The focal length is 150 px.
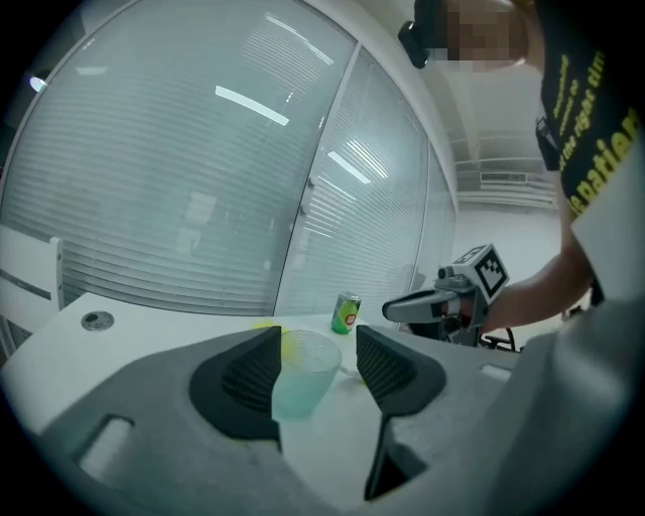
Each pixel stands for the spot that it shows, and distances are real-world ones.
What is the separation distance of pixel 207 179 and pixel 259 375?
0.43 meters

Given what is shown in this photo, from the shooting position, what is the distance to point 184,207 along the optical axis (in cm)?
28.5

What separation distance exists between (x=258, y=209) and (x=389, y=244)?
0.73 metres

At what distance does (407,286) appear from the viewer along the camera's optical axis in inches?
44.89

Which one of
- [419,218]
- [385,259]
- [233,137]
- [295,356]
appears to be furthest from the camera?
[419,218]

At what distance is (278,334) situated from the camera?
92mm

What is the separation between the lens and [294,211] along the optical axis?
0.47 metres

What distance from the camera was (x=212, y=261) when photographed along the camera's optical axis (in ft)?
1.14

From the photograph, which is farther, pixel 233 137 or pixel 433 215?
pixel 433 215

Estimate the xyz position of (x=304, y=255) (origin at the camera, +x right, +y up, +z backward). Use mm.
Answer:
(-63, -5, -521)

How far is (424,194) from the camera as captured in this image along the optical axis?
113.3 centimetres

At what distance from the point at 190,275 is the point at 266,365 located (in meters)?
0.39

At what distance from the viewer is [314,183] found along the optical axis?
45.3 cm

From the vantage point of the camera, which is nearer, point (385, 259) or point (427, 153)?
point (385, 259)

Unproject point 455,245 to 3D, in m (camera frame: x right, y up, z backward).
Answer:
(2.608, 0.171, -2.434)

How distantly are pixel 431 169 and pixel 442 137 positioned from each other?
114.9cm

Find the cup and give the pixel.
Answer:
(301,371)

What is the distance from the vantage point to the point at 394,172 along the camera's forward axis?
2.594 ft
